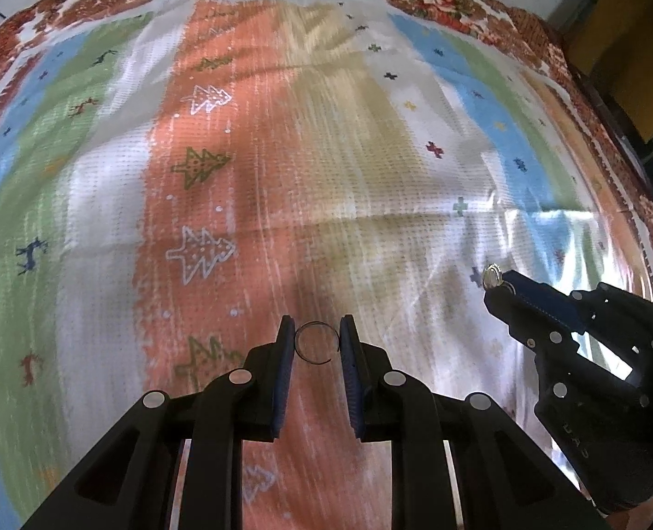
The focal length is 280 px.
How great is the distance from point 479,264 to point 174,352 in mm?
217

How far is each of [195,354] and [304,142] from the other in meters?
0.164

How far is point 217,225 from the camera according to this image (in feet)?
0.544

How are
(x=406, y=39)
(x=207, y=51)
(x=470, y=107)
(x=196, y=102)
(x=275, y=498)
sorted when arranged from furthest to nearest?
(x=406, y=39)
(x=470, y=107)
(x=207, y=51)
(x=196, y=102)
(x=275, y=498)

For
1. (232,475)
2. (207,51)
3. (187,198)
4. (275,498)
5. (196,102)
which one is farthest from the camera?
(207,51)

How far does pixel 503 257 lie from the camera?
208mm

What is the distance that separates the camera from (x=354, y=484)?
0.131 metres

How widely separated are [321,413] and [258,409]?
0.285 ft

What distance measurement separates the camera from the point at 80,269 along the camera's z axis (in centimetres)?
13.2

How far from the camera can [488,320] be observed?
7.32 inches

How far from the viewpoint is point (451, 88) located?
277 mm

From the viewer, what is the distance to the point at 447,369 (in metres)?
0.167

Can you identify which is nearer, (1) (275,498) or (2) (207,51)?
(1) (275,498)

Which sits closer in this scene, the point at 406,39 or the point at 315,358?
the point at 315,358

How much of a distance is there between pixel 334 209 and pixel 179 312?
11.6 centimetres

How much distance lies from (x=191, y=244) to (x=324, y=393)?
0.387ft

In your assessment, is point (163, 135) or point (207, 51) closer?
point (163, 135)

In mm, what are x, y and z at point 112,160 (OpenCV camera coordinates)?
(-160, -78, 157)

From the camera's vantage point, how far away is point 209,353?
141 millimetres

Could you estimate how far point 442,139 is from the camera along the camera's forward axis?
9.10 inches

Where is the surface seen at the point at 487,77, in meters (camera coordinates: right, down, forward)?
(0.276, -0.313, 0.342)

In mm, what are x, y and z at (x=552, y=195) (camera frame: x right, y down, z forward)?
(288, -85, 267)

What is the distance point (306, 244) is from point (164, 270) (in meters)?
0.089
